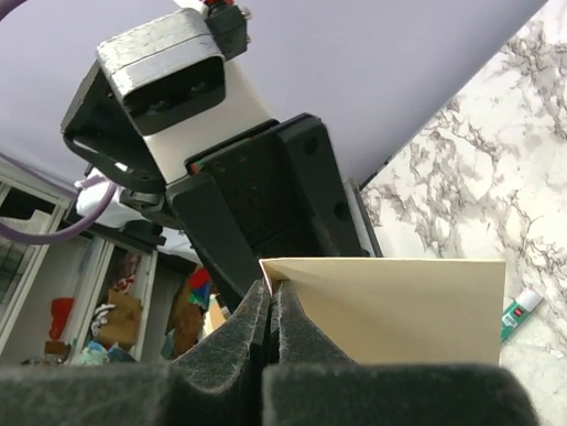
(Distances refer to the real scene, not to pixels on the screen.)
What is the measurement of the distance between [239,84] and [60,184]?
0.723 m

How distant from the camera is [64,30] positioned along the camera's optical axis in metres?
0.645

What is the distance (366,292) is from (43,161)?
0.789 meters

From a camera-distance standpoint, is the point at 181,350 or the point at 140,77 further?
the point at 181,350

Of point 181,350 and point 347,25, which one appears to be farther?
point 181,350

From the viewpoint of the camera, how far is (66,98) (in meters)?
0.708

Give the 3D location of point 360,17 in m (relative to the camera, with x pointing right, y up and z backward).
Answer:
(0.121, 0.308, -0.685)

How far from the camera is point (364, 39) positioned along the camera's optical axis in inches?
27.80

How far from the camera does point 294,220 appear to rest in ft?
0.694

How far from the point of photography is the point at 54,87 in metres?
0.696

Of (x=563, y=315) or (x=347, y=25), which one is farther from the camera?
(x=347, y=25)

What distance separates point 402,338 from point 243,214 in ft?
0.299

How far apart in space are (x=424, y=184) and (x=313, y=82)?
0.256 meters

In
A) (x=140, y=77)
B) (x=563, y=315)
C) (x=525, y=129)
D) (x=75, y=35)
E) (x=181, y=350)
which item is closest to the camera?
(x=140, y=77)

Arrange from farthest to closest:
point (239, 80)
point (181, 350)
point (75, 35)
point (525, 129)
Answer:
1. point (181, 350)
2. point (75, 35)
3. point (525, 129)
4. point (239, 80)

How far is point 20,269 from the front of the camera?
94.44 inches

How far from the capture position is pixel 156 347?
9.244ft

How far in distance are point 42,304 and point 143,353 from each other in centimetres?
66.8

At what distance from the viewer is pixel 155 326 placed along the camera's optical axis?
2.917 metres

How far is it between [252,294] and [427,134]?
2.262 feet

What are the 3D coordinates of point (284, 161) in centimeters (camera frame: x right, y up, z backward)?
(0.1, 2.3, -19.8)

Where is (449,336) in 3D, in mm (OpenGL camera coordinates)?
(59, -44, -149)

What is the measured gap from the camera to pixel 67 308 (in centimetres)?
256.6
